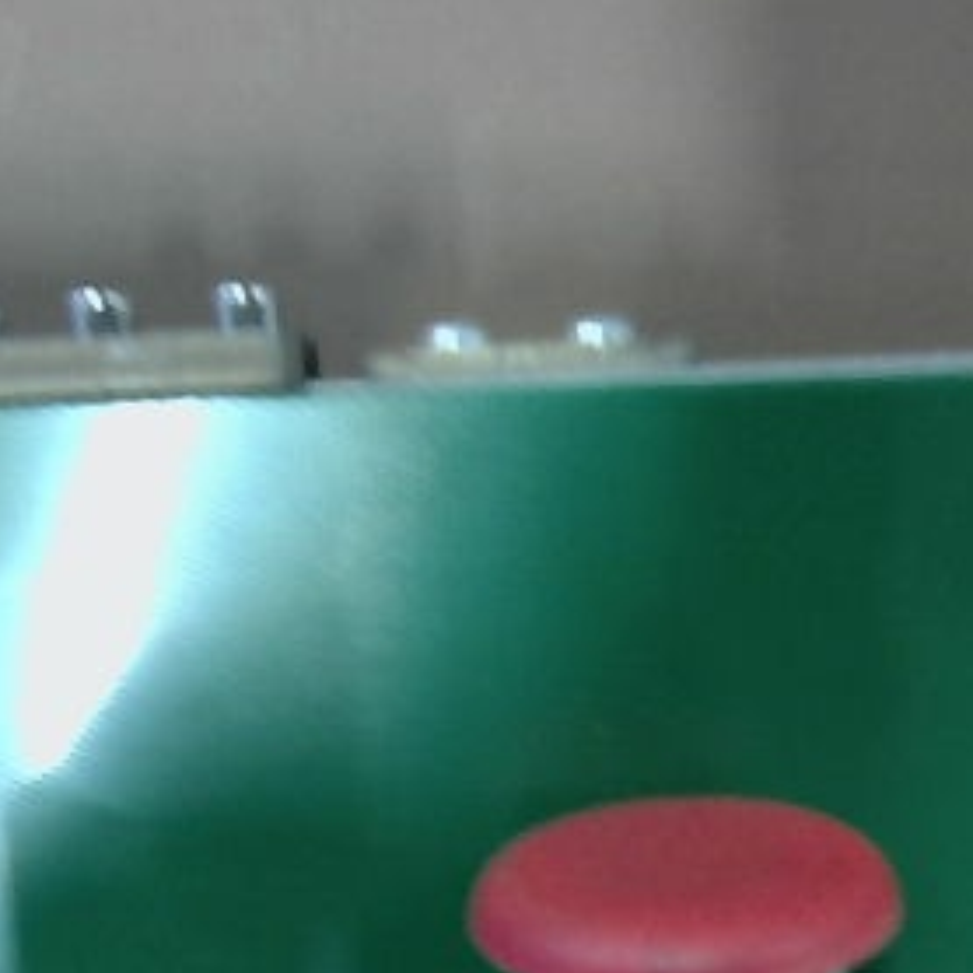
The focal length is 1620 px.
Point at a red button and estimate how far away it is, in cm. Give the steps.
Location: (680, 908)
Opposite edges: (470, 915), (897, 915)
Apparent size = 897 − 470 = 427 px
True size ≈ 4.4 cm
Depth = focal length × true size ÷ apparent size = 1620 × 4.4 ÷ 427 = 16.7 cm
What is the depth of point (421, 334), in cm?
22.5
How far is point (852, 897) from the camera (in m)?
0.164
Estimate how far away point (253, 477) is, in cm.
16.0
